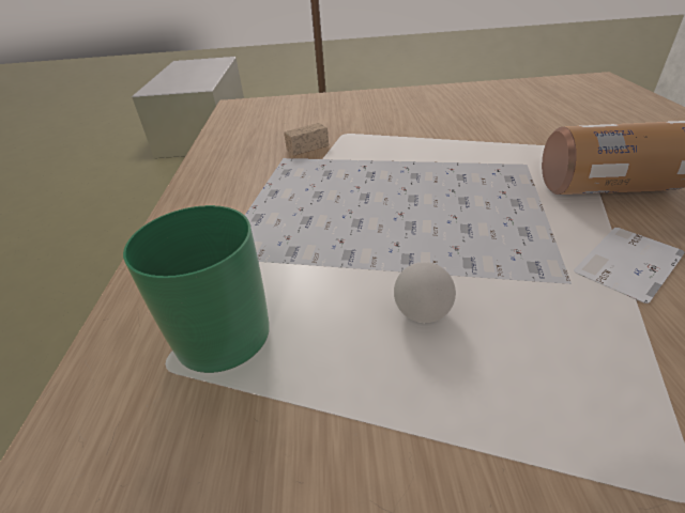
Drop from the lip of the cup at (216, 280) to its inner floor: 8.2 cm
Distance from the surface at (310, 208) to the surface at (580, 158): 26.0 cm
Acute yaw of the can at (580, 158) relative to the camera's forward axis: 86 deg
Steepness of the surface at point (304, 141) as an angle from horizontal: 90 deg
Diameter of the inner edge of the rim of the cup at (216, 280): 7.1 cm
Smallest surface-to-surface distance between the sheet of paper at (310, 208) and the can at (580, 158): 0.9 cm
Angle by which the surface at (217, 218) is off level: 90 deg
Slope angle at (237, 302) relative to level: 89 deg
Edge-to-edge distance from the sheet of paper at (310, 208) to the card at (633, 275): 0.5 cm
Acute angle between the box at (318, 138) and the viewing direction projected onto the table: 62 deg
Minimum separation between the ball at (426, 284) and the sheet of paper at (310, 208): 2.9 cm
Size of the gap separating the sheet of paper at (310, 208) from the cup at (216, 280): 5.0 cm
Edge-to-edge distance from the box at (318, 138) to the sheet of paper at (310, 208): 0.9 cm
